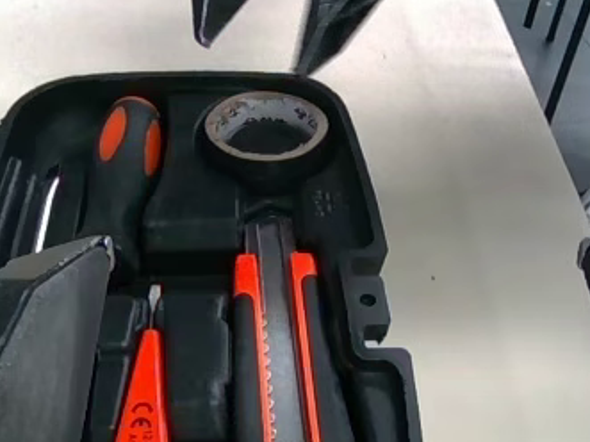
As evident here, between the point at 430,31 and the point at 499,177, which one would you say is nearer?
the point at 499,177

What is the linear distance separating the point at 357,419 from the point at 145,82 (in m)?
0.169

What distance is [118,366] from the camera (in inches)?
8.42

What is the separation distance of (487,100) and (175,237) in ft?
0.579

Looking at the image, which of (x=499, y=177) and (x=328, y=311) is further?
(x=499, y=177)

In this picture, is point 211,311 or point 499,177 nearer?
point 211,311

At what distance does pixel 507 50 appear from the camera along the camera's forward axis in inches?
14.76

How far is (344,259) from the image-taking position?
0.240 m

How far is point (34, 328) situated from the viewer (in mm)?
74

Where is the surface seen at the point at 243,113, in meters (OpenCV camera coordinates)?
(-0.021, -0.044, 0.293)

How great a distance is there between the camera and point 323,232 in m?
0.254

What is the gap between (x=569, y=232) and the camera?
284 mm

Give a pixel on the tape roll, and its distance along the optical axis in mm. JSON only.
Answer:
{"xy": [266, 129], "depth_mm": 290}

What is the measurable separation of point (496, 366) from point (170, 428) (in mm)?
111

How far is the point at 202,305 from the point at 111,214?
50 millimetres

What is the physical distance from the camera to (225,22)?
270mm

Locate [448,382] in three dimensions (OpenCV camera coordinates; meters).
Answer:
(0.051, 0.054, 0.234)

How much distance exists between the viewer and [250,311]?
231mm
